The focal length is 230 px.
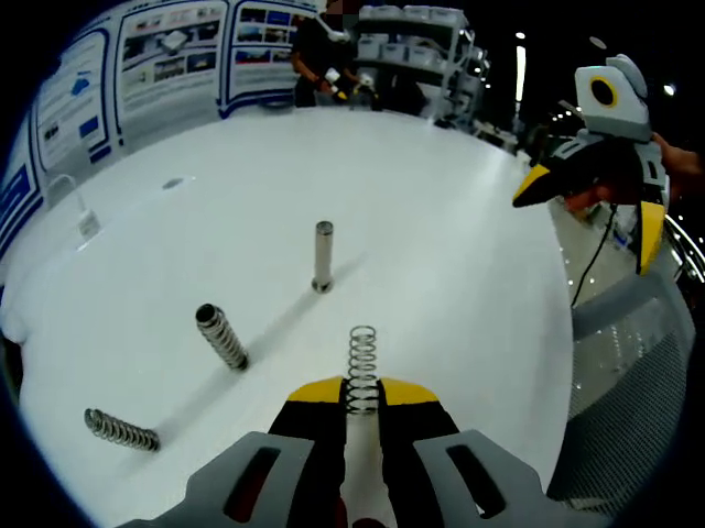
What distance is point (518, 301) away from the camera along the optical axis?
0.662 feet

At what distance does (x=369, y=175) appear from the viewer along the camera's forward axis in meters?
0.359

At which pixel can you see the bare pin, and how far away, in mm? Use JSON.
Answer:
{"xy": [322, 256], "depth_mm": 156}

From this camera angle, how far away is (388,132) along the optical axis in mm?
674

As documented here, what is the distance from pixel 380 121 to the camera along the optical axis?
846 millimetres

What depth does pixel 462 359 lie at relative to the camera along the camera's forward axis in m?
0.152

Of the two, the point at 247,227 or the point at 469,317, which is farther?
the point at 247,227

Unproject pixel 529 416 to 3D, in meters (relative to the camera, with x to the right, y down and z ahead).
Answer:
(0.134, 0.114, 0.116)

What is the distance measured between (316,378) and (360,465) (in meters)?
0.061

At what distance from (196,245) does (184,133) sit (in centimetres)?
79.1

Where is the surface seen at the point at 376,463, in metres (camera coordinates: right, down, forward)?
(0.011, 0.109, 0.097)

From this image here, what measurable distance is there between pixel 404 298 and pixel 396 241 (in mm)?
75

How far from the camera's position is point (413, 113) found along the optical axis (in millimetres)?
1883

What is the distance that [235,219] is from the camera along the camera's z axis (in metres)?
0.232

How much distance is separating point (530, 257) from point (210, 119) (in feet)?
3.697

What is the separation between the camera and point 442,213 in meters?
0.303

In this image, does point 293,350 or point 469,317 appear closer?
point 293,350

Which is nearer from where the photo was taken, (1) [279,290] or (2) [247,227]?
(1) [279,290]
